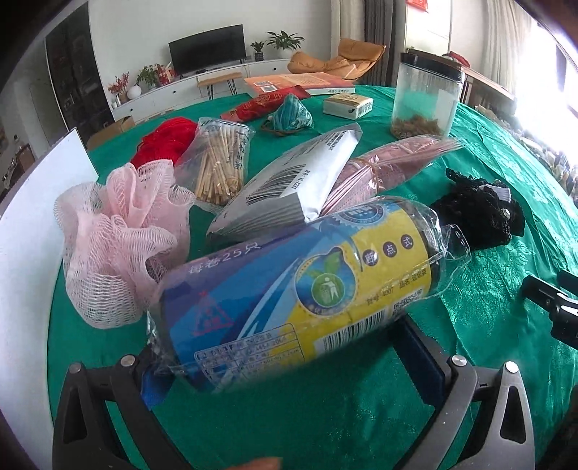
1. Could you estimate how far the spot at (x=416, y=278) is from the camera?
Around 71 millimeters.
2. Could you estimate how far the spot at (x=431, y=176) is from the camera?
Around 186 millimeters.
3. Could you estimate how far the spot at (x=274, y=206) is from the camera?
Around 101 millimeters.
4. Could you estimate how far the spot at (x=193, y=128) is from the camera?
Around 192 millimeters.
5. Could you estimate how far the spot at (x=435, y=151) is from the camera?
Around 153 millimeters.
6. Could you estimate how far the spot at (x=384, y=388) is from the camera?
Around 87 millimeters.
